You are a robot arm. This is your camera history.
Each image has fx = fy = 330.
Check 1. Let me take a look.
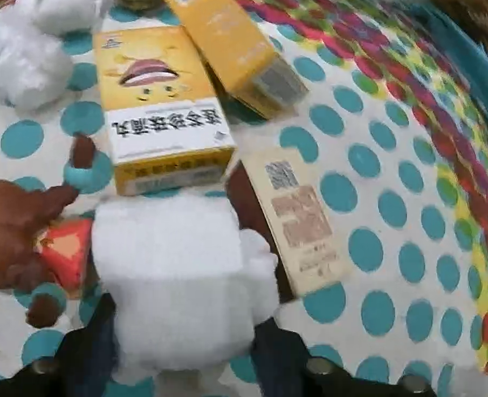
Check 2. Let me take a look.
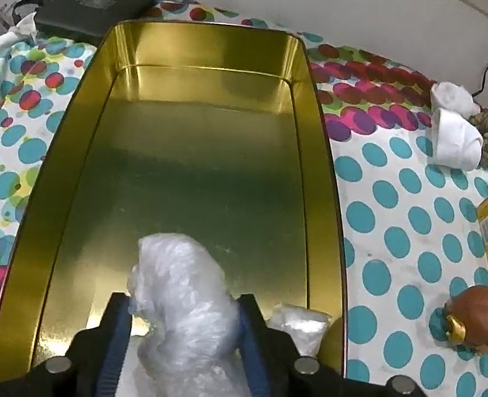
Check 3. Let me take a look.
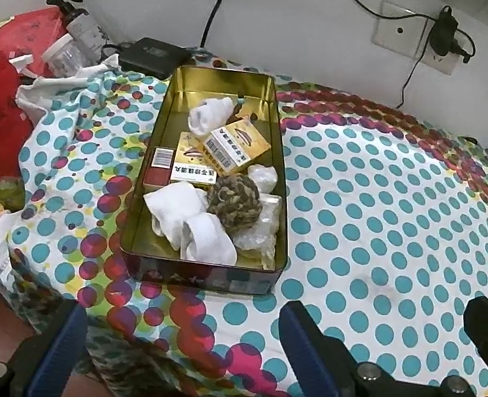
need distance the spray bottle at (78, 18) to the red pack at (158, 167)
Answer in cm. 40.5 cm
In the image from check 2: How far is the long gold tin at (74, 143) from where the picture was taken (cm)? 18.9 cm
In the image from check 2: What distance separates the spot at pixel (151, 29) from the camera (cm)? 23.8 cm
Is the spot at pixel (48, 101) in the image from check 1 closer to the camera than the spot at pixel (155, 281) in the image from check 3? yes
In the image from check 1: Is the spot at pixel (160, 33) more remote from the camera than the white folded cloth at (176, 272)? yes
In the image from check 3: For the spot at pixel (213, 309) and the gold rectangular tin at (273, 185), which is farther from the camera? the gold rectangular tin at (273, 185)
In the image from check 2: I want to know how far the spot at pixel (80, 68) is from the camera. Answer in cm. 26.7 cm
